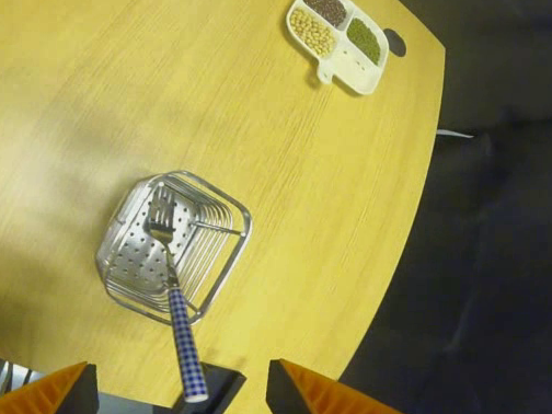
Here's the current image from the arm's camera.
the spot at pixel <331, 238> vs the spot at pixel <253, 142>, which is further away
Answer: The spot at pixel <331, 238>
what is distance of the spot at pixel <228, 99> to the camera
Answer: 34.2 centimetres
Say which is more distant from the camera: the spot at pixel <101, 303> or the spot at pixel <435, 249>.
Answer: The spot at pixel <435, 249>
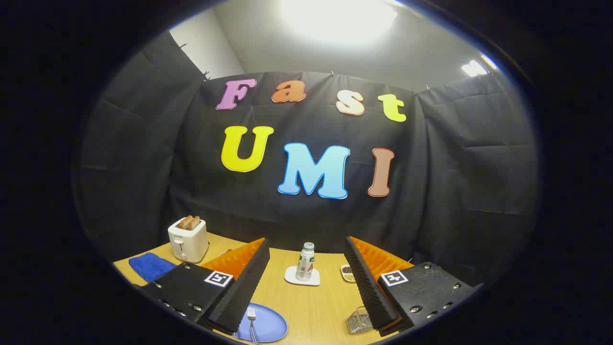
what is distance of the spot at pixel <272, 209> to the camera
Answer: 75.1 centimetres
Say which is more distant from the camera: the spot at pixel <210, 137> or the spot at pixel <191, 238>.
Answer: The spot at pixel <210, 137>
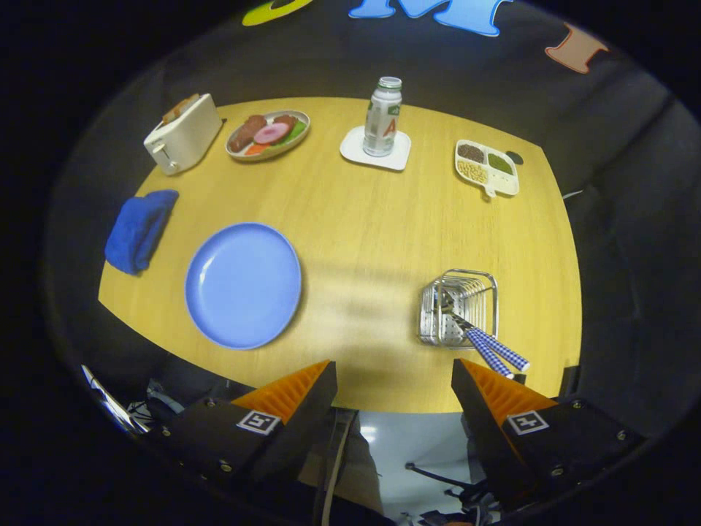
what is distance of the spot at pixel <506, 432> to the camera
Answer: 4.9 centimetres
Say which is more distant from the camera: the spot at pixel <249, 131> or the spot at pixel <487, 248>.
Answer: The spot at pixel <249, 131>
